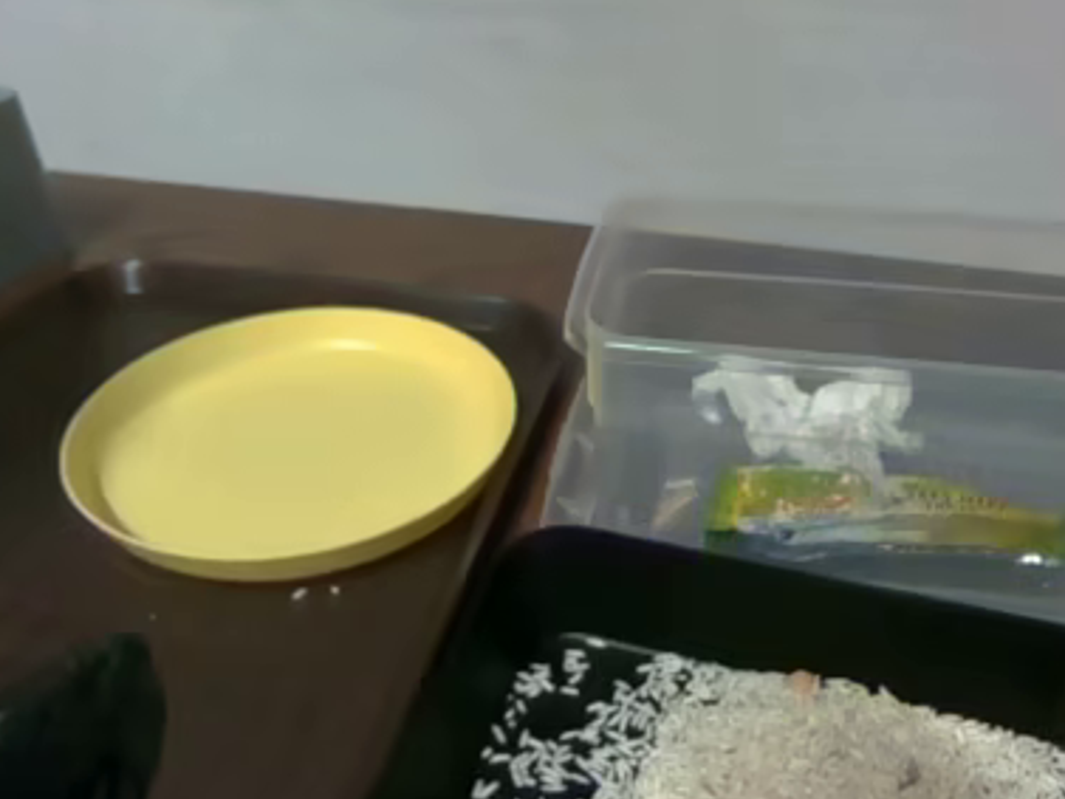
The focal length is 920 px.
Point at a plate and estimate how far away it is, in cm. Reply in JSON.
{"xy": [292, 441], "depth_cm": 39.9}
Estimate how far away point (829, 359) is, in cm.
38.2
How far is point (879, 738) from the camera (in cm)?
27.2
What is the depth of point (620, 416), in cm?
38.8
